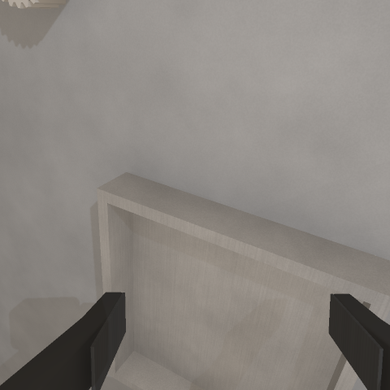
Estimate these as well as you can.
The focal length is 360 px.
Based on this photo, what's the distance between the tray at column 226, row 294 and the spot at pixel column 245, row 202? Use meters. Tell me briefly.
Roughly 0.066 meters.
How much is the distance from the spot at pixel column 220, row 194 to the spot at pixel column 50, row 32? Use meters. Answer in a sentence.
I get 0.136 meters.
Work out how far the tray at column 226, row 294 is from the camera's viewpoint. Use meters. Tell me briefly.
Approximately 0.224 meters.
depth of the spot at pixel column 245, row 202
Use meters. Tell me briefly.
0.193 meters or so.
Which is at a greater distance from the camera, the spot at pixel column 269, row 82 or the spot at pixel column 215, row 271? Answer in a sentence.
The more distant is the spot at pixel column 215, row 271.
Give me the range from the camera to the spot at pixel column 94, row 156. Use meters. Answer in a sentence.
The spot at pixel column 94, row 156 sits about 0.235 meters away.
